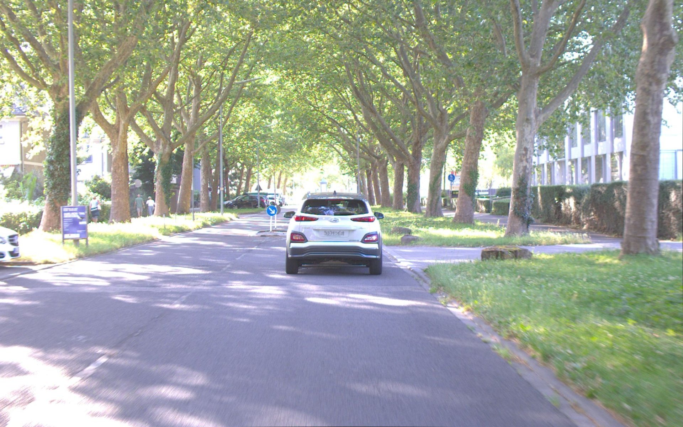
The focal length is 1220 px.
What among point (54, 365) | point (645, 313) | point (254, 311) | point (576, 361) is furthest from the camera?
point (254, 311)

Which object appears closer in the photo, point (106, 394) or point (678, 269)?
point (106, 394)

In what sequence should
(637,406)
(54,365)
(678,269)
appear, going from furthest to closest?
(678,269)
(54,365)
(637,406)

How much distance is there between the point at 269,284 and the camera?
20.3 m

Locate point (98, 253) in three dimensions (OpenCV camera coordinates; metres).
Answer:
(-6.11, 1.10, 30.89)

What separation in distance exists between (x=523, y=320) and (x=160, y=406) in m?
5.92

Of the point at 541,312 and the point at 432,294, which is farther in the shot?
the point at 432,294

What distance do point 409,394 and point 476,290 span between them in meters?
8.21

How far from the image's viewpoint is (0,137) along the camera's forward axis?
248 ft

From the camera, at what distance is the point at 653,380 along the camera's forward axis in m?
9.09

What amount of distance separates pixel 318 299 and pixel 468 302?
7.32 feet

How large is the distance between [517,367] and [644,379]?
1879mm

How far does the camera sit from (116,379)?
9.96m

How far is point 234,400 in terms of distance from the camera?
896cm

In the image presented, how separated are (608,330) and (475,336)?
156 centimetres

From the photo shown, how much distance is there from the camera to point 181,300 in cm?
1745

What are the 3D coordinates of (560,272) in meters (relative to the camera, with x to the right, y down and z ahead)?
(3.81, 1.08, 21.04)

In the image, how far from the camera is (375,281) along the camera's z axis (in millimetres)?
21362

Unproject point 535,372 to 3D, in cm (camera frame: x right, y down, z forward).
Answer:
(173, 143, 1075)

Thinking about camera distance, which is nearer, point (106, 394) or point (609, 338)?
point (106, 394)

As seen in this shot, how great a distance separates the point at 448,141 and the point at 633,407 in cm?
6002

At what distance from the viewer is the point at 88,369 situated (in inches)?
420

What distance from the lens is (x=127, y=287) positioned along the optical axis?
19.9m
